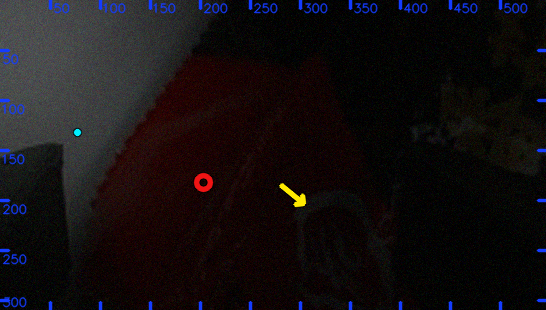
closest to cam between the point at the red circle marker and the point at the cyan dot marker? That would be the point at the red circle marker.
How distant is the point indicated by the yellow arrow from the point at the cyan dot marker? approx 2.0 inches
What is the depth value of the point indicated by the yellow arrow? Its depth is about 3.7 inches.
